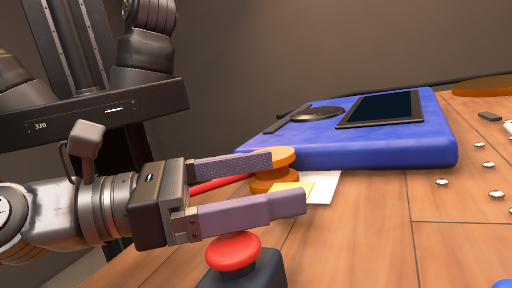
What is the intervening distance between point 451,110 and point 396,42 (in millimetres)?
1126

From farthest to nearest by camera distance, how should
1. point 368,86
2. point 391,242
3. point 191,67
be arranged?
point 191,67 → point 368,86 → point 391,242

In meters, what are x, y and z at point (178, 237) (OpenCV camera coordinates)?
(-0.064, 0.078, 0.252)

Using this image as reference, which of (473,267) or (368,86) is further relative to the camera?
(368,86)

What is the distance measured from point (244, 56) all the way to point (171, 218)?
79.17 inches

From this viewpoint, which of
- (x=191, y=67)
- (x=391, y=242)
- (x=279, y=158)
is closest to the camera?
(x=391, y=242)

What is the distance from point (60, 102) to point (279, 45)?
5.319ft

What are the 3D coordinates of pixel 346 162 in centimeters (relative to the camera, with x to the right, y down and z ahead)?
(15.5, 3.2, 52.0)

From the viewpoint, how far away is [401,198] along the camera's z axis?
0.411 metres

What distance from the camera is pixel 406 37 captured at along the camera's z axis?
1.737 m

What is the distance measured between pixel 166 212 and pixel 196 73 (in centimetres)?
218.7

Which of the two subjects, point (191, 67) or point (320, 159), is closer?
point (320, 159)

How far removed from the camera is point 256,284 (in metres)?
0.234

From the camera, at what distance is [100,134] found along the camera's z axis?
263 mm

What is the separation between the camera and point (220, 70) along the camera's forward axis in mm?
2244

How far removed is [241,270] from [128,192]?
4.99 inches

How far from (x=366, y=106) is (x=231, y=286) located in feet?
1.981

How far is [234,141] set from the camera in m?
2.381

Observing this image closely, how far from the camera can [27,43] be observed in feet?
5.812

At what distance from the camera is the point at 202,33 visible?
2.210 metres

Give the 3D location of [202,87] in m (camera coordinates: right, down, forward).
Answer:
(-0.414, -0.437, 2.345)

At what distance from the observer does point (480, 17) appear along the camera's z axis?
1.585 meters

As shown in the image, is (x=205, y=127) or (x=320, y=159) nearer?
(x=320, y=159)
